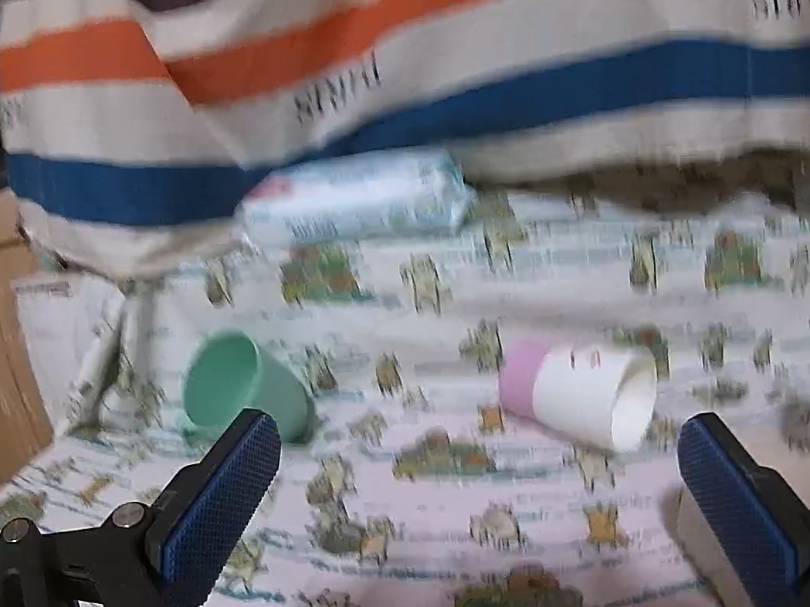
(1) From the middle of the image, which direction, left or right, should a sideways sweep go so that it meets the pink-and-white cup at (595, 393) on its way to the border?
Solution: Right
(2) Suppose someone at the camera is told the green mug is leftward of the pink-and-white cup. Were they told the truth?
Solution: Yes
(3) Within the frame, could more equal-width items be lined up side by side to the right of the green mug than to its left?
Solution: Yes
